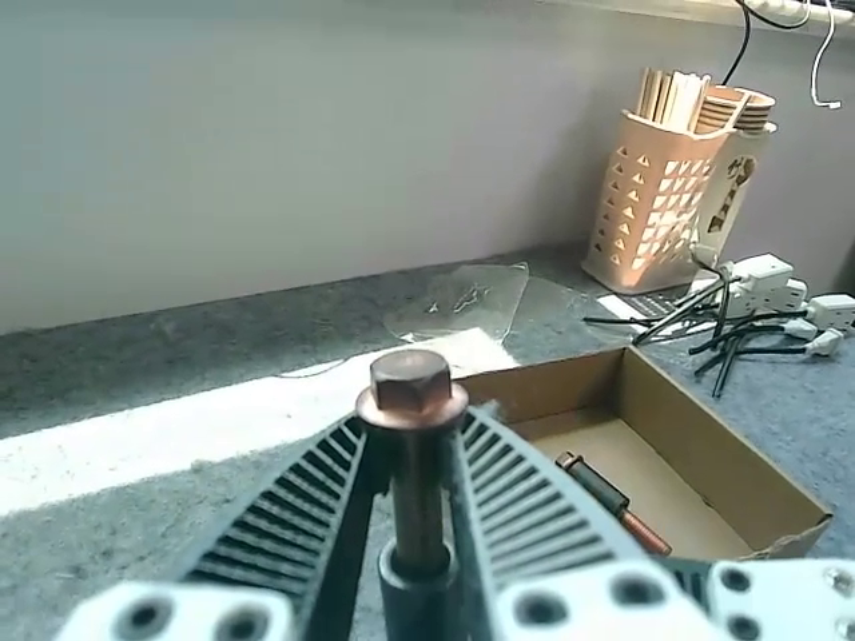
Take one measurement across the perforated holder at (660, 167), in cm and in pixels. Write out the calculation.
Real size ≈ 15.2 cm
Opposite edges: (632, 293), (674, 132)
Apparent size = √((674 - 632)² + (293 - 132)²) = 166 px
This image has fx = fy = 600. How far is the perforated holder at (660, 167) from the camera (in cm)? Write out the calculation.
Distance = focal length × real size / apparent size = 600 × 15.2 / 166 = 54.9 cm
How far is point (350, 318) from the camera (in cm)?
48.8
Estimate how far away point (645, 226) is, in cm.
54.6
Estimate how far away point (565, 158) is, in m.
0.609
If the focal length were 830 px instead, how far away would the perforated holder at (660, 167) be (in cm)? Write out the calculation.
Distance = focal length × real size / apparent size = 830 × 15.2 / 166 = 76.0 cm
